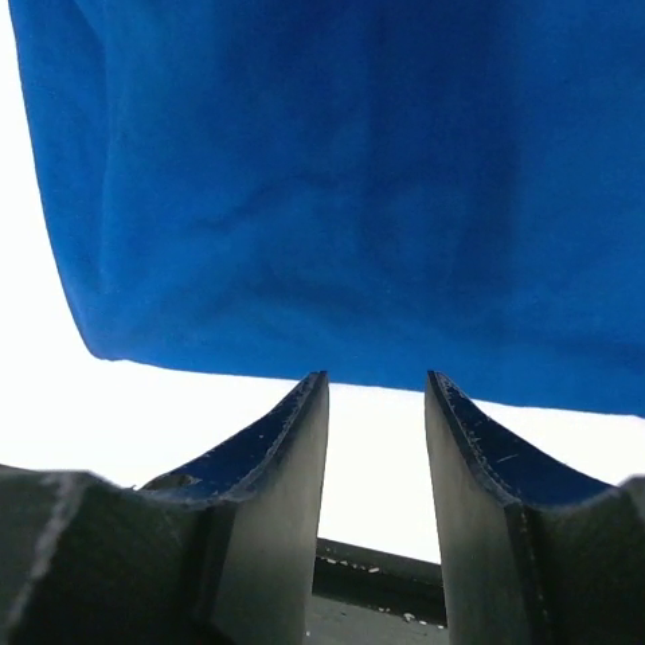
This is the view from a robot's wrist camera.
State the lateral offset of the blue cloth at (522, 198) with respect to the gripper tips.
right: 1.8 in

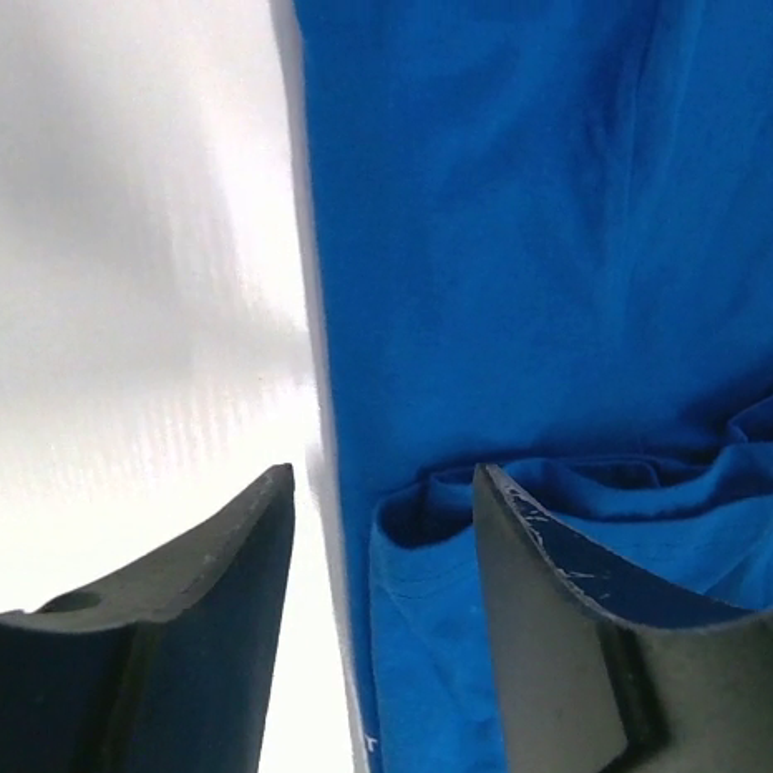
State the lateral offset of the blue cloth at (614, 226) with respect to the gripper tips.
right: 2.8 in

